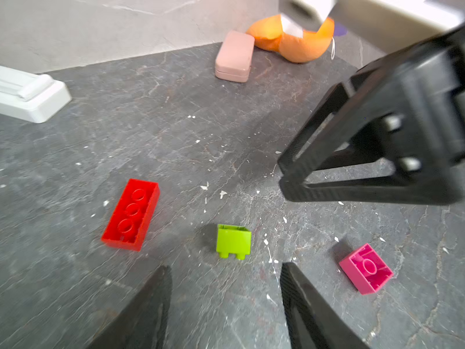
> An arrow in the image starts at the small lime brick at column 233, row 240 and ends at the red brick at column 130, row 215. Ignoring vertical movement, which way does it point, left or right? Answer in JSON.
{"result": "left"}
> If this photo were rotated 180 degrees, which side of the small lime brick at column 233, row 240 would the red brick at column 130, row 215 be on: left or right? Answer in JSON.
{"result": "right"}
